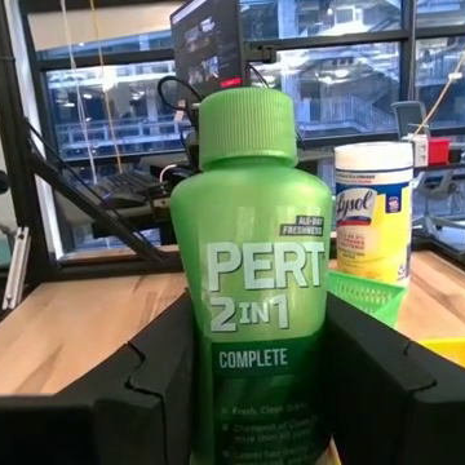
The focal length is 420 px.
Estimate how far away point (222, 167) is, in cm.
9.1
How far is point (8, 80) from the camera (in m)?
0.717
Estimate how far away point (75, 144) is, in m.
3.548
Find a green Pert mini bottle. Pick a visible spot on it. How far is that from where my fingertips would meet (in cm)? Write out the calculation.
Where the fingertips would meet: pixel (260, 305), depth ≈ 10.9 cm
Green Pert mini bottle: pixel (251, 207), depth ≈ 8.2 cm
Forward = object depth - fingertip depth = 8.2 - 10.9 = -2.7 cm
Right of the fingertips ≈ -0.4 cm
Down from the fingertips ≈ -2.4 cm
Straight-line distance = √(forward² + right² + down²) = √((-2.7)² + (-0.4)² + (-2.4)²) = 3.6 cm
